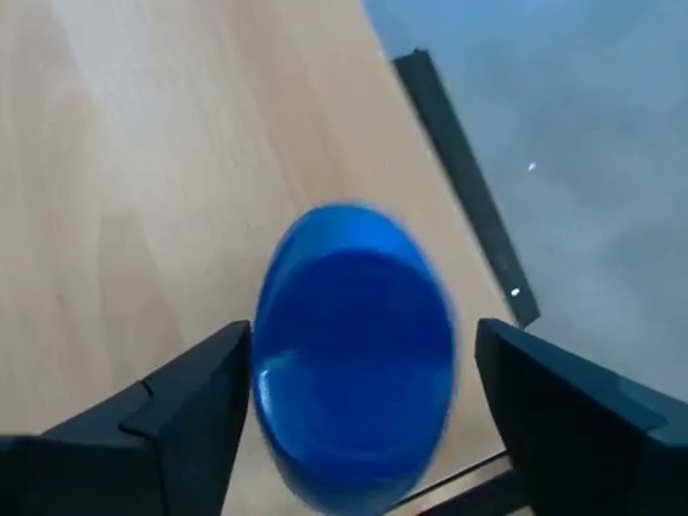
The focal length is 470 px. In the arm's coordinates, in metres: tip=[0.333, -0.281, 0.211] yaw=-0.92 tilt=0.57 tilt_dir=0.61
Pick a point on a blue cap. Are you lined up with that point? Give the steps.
Blue cap: at (353, 351)
Going straight down, the gripper lands at: (372, 337)
Offset right in the image ≈ -0.007 m
Offset up in the image ≈ -0.004 m
Image right, in the arm's axes = (cos(yaw), sin(yaw)) = (cos(-0.92), sin(-0.92)) = (0.606, -0.796)
Image up, in the arm's axes = (-sin(yaw), cos(yaw)) = (0.796, 0.606)
Move = offset right * image right + offset up * image up = -0.007 * (0.606, -0.796) + (-0.004) * (0.796, 0.606) = (-0.007, 0.003) m
Target = tip + move = (0.333, -0.281) + (-0.007, 0.003) = (0.326, -0.278) m
Length of the move = sqrt((-0.007)^2 + 0.003^2) = 0.008 m
Lined up (within 0.02 m)? 0.008 < 0.02, so yes
